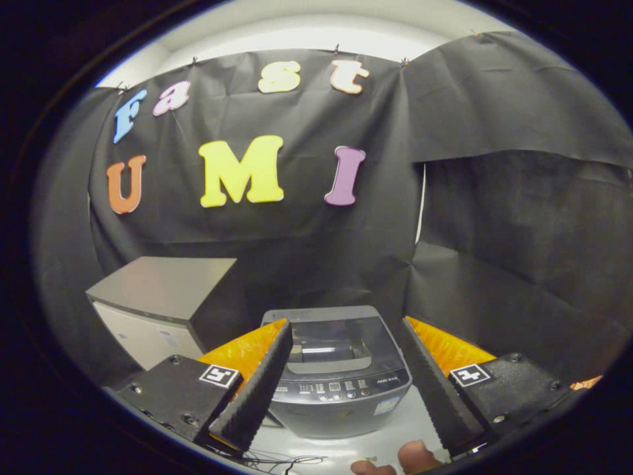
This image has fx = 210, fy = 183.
- Quick one: depth of the lid at x=330, y=343? Tell me briefly.
- 547 millimeters.
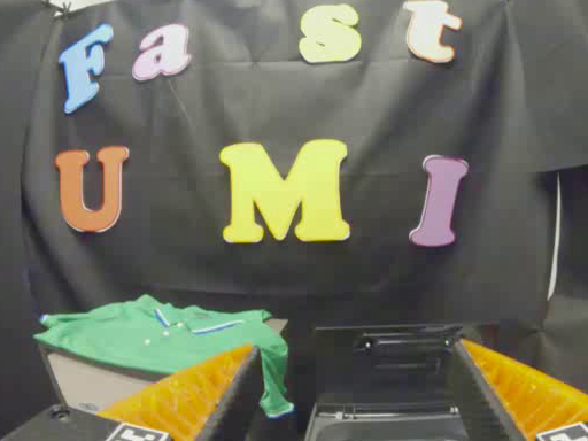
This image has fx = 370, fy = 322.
- Quick one: depth of point x=255, y=221? Tell me briefly.
- 1020 millimeters.
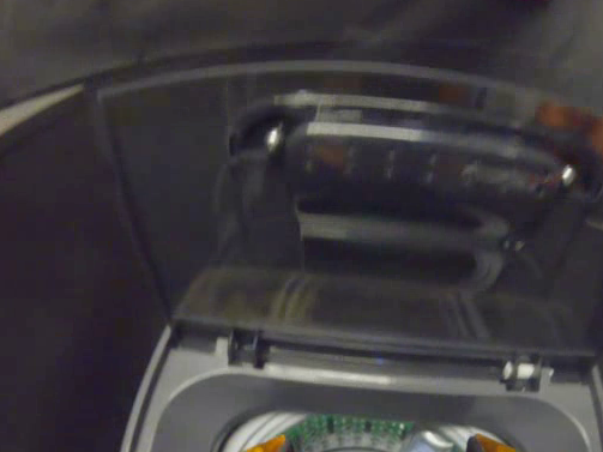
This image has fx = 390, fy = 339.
- Quick one: depth of the raised lid at x=381, y=205? Tell me briefly.
- 206 millimeters.
